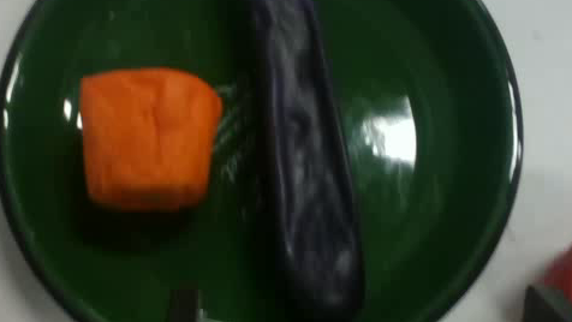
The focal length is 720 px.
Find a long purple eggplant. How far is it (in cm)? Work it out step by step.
Location: (310, 179)
Endpoints: (263, 114), (335, 103)
Size in the image = √((335 - 263)² + (114 - 103)²) = 73 px
True size ≈ 3.0 cm
Depth = focal length · true size / size in the image = 720 · 3.0 / 73 = 29.6 cm
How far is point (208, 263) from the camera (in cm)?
32.0
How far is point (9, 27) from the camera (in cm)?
35.3
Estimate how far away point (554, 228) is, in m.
0.324
